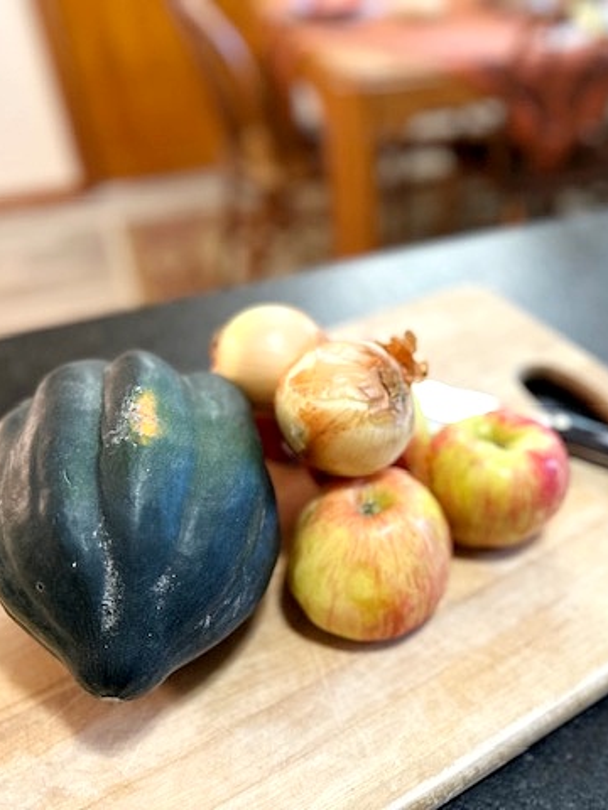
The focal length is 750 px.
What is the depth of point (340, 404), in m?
0.462
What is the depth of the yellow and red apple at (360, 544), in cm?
46.7
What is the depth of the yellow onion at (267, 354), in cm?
53.6
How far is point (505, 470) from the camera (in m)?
0.520
